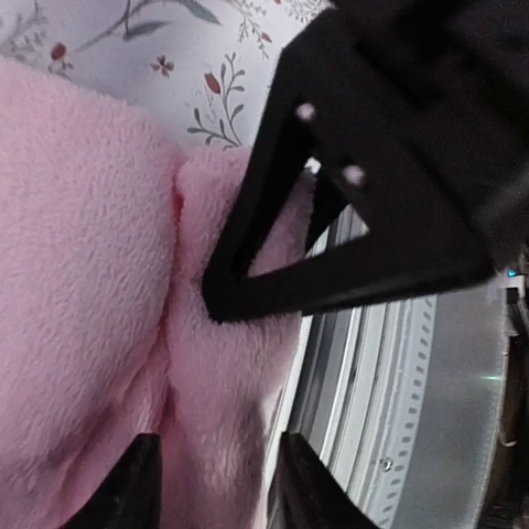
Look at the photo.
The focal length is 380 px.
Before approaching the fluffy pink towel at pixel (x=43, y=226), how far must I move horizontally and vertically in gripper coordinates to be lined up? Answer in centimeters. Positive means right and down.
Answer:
-4.6, -5.6
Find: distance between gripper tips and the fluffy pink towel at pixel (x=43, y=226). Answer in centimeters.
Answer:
7.6
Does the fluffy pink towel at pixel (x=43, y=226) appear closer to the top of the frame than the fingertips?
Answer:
yes
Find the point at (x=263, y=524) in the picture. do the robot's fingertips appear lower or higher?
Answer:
higher
